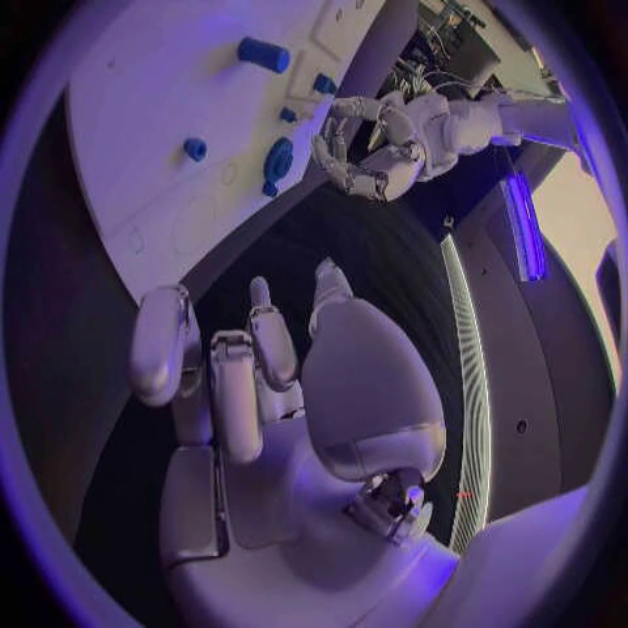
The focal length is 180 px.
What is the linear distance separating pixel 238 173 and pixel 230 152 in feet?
0.111

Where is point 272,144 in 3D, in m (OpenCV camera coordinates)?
(-0.052, -0.188, 0.200)

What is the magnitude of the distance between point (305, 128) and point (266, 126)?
12.0cm

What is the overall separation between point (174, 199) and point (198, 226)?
5.4cm

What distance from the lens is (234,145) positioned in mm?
144

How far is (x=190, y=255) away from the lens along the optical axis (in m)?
0.183

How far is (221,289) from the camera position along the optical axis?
30.2 centimetres

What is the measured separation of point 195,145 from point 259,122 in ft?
0.342

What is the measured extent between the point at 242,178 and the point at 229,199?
2.8cm

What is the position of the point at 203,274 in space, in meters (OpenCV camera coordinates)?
(-0.174, -0.051, 0.254)

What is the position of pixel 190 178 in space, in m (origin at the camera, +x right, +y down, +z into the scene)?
(-0.108, -0.097, 0.120)

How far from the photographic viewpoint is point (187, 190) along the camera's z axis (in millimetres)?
125

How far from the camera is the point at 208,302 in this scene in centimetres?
28.1

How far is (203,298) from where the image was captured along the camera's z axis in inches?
10.99

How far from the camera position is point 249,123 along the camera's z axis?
13.9 cm

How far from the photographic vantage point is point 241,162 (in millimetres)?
171

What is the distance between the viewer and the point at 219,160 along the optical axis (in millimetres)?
138

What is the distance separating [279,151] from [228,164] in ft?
0.294
